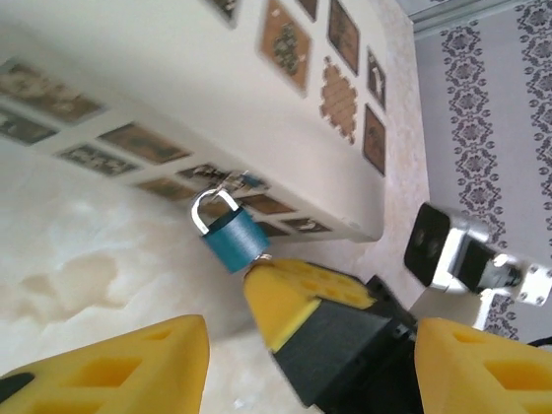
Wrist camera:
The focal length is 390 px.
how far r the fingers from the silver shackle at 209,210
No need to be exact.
6 inches
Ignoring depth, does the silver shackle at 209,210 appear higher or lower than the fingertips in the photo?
higher
